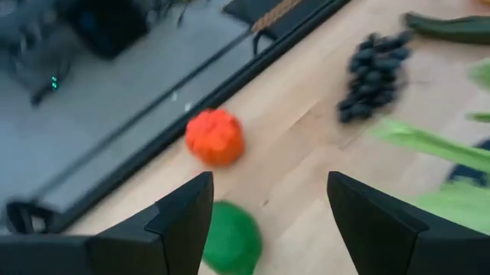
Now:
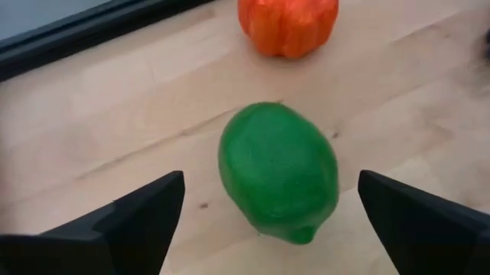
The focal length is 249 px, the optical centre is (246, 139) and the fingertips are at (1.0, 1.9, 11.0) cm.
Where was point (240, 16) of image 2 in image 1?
[190, 152]
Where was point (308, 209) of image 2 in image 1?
[242, 257]
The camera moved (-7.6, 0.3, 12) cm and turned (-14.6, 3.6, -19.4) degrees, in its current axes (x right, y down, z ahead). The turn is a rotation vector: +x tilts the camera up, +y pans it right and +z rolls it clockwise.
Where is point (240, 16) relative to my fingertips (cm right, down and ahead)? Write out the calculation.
Same point in image 1: (190, 152)
Lens distortion: small
Corrected for the turn = (190, 152) rotated by (14.6, -3.6, 19.4) degrees = (181, 65)
Parallax in x = 181 - 240 = -59 px
Pixels from centre = 181 - 246 = -65 px
Depth = (focal length * move right - pixels from centre * move ahead) / parallax = (249 * (-7.6) - (-65) * 12) / (-59) = (-1892.4 - (-780)) / (-59) = -1112.4 / (-59) = 18.9 cm
Right of the camera = (x - centre x) * depth / focal length = (240 - 246) * 18.9 / 249 = -0.5 cm
Down from the camera = (y - centre y) * depth / focal length = (16 - 139) * 18.9 / 249 = -9.3 cm
Offset = (right, down, depth) - fingertips = (-0.5, -9.3, 18.9) - (1.0, 1.9, 11.0) = (-1.5, -11.2, 7.9) cm
If I closed now, would that point be between the fingertips? no
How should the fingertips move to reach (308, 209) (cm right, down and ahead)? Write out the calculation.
Same point in image 1: (242, 257)
Lens distortion: small
Corrected for the turn = (242, 257) rotated by (14.6, -3.6, 19.4) degrees = (201, 178)
Parallax in x = 201 - 308 = -107 px
Pixels from centre = 201 - 246 = -45 px
Depth = (focal length * move right - pixels from centre * move ahead) / parallax = (249 * (-7.6) - (-45) * 12) / (-107) = (-1892.4 - (-540)) / (-107) = -1352.4 / (-107) = 12.6 cm
Right of the camera = (x - centre x) * depth / focal length = (308 - 246) * 12.6 / 249 = 3.1 cm
Down from the camera = (y - centre y) * depth / focal length = (209 - 139) * 12.6 / 249 = 3.5 cm
Offset = (right, down, depth) - fingertips = (3.1, 3.5, 12.6) - (1.0, 1.9, 11.0) = (2.1, 1.6, 1.6) cm
If I closed now, would that point be between the fingertips? no
